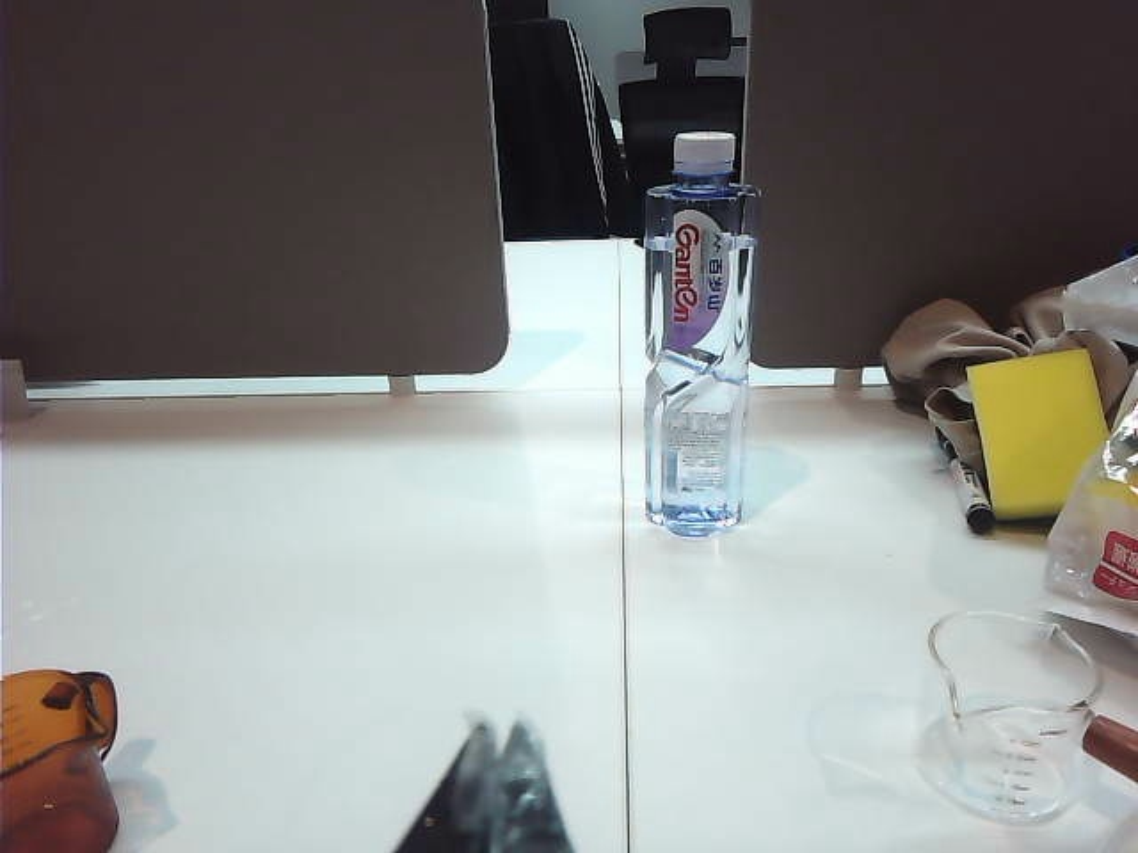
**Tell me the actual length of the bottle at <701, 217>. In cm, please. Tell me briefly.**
around 23.4 centimeters

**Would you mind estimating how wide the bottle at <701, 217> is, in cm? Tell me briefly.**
Just about 5.7 centimeters.

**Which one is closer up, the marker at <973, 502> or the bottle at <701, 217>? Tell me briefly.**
Should be the bottle.

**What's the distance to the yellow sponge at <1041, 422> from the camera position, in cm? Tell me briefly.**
It's 49.1 centimeters away.

